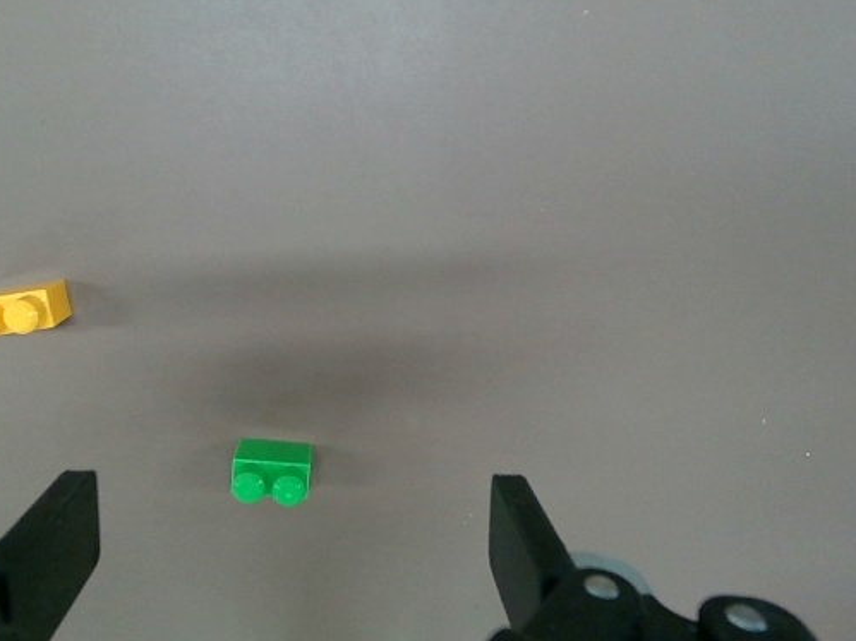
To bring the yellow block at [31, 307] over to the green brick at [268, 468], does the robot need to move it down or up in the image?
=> down
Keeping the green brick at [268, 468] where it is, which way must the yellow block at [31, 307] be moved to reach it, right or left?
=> right
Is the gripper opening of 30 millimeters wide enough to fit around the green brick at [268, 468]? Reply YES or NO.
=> NO
